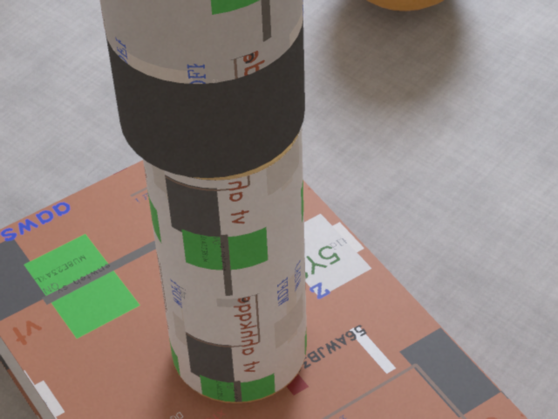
> Nearer to camera: the can at (234, 276), or the spot at (482, 284)?
(A) the can at (234, 276)
(B) the spot at (482, 284)
(A) the can at (234, 276)
> What's the depth of the spot at (392, 357) in this frame?
(A) 0.547 m
(B) 1.143 m
(C) 2.387 m
(D) 4.987 m
(A) 0.547 m
> depth of the spot at (139, 252)
(A) 0.586 m
(B) 0.308 m
(A) 0.586 m
> Please give distance of the spot at (415, 385) from the can at (234, 276).
(A) 0.272 m
(B) 0.439 m
(C) 0.169 m
(D) 0.105 m
(D) 0.105 m
> Give me the range from the camera to the spot at (334, 266).
(A) 0.301 m
(B) 0.157 m
(C) 0.578 m
(C) 0.578 m
> Can you tell how far the spot at (88, 257) is from the camera?
(A) 1.330 m
(B) 0.585 m
(C) 0.883 m
(D) 0.388 m
(B) 0.585 m
> dist the spot at (139, 252) to the spot at (334, 253)?
(A) 0.046 m
(B) 0.082 m
(B) 0.082 m
